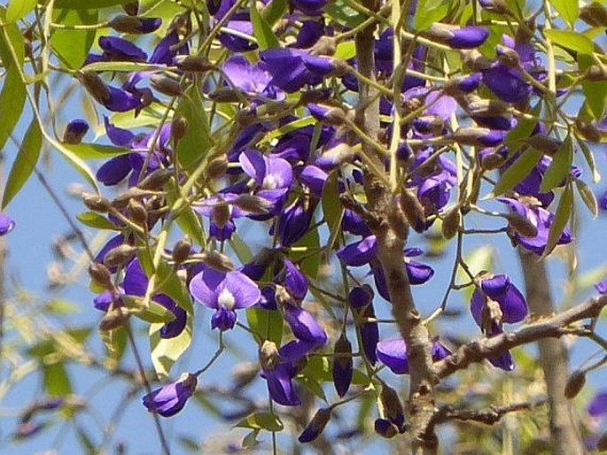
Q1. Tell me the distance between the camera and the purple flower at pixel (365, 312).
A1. about 69.2 cm

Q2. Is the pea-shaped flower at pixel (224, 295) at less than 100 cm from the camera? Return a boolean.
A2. true

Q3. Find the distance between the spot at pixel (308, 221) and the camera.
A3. about 68.9 cm

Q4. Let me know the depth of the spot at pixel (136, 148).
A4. about 70.4 cm

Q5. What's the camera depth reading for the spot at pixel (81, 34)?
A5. about 70.7 cm

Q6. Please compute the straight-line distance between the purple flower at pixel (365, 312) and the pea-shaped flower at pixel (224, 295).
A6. about 6.0 cm

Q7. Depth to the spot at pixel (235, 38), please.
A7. about 70.0 cm

